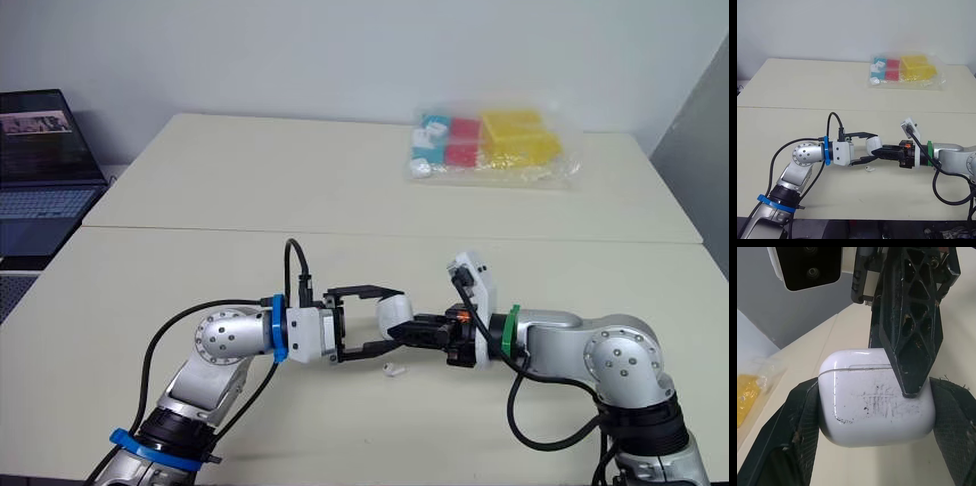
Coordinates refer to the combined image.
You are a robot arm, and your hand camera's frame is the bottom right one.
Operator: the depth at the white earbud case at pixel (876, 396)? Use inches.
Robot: ~3.2 inches
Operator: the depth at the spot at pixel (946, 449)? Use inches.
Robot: ~3.0 inches
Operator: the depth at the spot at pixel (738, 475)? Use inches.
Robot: ~2.1 inches
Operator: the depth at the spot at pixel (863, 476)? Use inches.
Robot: ~6.8 inches
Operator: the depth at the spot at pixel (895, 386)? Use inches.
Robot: ~3.2 inches
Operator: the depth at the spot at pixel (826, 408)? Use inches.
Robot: ~3.2 inches
